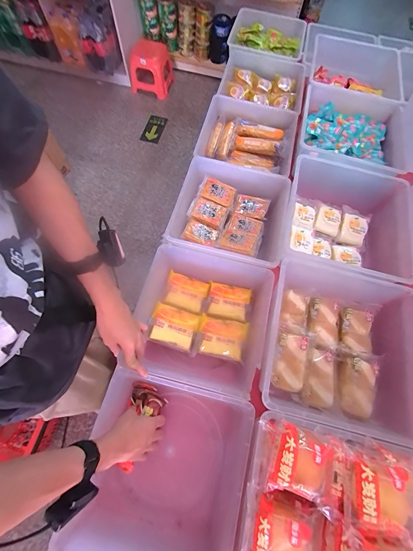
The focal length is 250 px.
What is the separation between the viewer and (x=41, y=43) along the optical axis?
177.9cm

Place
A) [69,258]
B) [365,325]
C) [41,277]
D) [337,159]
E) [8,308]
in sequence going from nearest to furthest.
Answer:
[8,308]
[41,277]
[69,258]
[365,325]
[337,159]

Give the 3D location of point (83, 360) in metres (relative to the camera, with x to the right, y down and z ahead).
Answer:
(-0.258, 0.178, 0.538)

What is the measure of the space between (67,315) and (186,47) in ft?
7.539

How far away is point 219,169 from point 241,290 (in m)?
0.369

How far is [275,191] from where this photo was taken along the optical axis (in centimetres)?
74.0

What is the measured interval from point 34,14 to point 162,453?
103.83 inches

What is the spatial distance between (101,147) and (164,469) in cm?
195.3

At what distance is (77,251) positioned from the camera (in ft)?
1.367

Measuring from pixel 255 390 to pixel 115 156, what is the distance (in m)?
1.823

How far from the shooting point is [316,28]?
3.271ft

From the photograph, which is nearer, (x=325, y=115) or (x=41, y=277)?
(x=41, y=277)

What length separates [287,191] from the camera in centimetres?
72.3

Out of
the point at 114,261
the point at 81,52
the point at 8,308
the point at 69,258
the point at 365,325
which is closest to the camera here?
the point at 8,308

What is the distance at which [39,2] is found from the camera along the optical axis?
5.265 ft

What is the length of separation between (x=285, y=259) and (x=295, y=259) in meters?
0.020

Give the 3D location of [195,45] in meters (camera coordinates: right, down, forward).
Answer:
(-0.082, -1.725, 1.839)

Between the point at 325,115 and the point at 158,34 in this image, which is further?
the point at 158,34

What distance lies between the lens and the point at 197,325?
2.152 ft

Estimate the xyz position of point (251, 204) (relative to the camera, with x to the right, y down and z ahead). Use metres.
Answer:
(0.142, -0.223, 0.773)

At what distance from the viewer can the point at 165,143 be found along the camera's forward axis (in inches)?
71.96

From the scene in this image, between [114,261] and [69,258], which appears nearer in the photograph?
[69,258]

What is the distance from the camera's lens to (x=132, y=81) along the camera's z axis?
1892 millimetres
